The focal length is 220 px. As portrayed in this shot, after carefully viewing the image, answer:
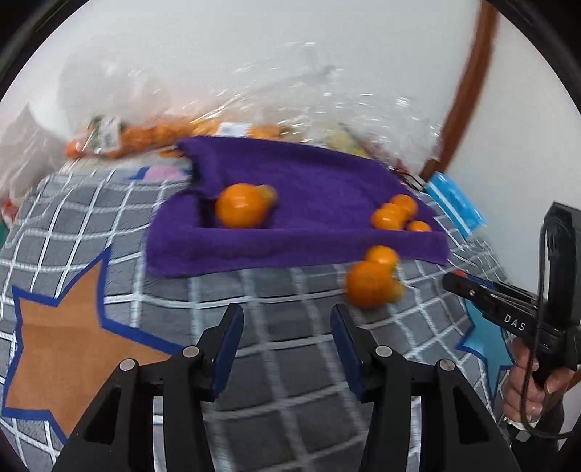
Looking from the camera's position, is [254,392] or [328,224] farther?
[328,224]

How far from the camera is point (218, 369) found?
0.070 metres

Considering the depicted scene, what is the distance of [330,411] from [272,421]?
0.036 metres

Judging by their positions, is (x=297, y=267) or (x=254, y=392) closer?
(x=254, y=392)

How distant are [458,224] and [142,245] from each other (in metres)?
0.516

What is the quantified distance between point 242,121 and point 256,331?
0.345 metres

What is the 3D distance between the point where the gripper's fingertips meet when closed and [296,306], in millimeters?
35

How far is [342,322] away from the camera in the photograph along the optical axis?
9.6cm

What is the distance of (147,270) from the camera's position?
13.7 centimetres

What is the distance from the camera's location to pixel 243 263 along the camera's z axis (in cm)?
17.1

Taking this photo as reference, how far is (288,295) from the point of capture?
17.0 cm

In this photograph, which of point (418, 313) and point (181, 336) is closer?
point (181, 336)

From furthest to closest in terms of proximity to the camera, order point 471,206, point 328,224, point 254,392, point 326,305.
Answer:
point 471,206 → point 328,224 → point 326,305 → point 254,392

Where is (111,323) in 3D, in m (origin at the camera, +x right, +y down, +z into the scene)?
(-0.113, 0.046, 0.106)

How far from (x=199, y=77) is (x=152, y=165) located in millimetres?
218

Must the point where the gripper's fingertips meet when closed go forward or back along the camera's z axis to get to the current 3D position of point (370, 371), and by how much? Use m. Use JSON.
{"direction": "back", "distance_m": 0.061}

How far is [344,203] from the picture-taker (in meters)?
0.291

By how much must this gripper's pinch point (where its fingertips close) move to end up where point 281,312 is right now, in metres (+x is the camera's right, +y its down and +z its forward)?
(-0.004, 0.009, 0.026)

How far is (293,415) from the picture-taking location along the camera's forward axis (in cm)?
10.4

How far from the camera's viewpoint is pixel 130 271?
133 mm

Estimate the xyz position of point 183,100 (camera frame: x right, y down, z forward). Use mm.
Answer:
(-200, -293, 324)

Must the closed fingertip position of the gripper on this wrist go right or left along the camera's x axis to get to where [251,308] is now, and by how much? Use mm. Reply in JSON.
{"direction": "left", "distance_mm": 25}

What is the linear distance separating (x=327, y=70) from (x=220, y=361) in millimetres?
521

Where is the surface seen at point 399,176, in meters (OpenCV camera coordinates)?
(0.242, -0.162, 0.416)

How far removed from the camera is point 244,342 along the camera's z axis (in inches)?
5.23

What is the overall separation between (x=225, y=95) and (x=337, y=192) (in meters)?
0.256

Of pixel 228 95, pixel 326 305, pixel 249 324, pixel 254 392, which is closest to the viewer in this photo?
pixel 254 392
